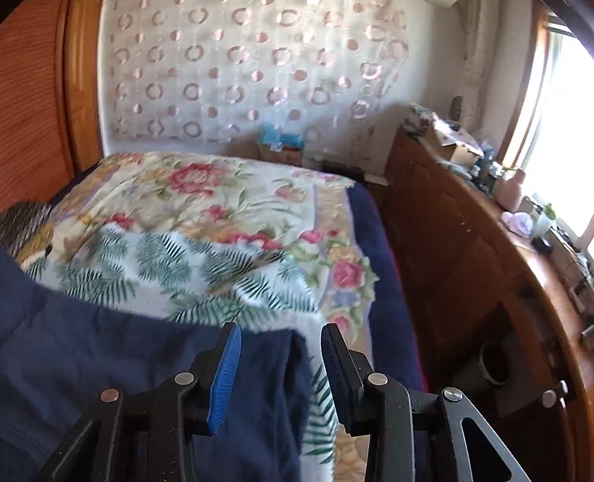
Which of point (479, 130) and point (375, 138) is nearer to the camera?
point (479, 130)

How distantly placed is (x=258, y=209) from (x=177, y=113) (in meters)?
1.366

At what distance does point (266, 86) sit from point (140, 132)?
108.3 cm

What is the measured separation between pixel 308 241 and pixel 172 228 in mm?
456

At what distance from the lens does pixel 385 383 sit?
7.2cm

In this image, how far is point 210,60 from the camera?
1460mm

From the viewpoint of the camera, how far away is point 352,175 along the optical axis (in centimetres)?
194.1

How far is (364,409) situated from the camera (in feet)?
0.220

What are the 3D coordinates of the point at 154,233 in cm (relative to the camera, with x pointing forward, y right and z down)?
(71.1, -43.1, -3.1)

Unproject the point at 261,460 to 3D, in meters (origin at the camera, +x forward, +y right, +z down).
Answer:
(0.172, -0.030, 0.198)

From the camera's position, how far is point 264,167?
1.276 m

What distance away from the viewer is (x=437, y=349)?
1.168m

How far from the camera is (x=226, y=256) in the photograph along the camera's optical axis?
71.1 cm

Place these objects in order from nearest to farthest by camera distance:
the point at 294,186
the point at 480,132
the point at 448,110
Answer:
the point at 294,186
the point at 480,132
the point at 448,110

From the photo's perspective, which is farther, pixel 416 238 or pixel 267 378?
pixel 416 238

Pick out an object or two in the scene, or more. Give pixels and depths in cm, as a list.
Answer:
- bed [216,214]: 89.3 cm
- wooden cabinet run [471,273]: 104.4 cm

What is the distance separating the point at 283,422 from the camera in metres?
0.209

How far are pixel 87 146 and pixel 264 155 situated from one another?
1.520 meters
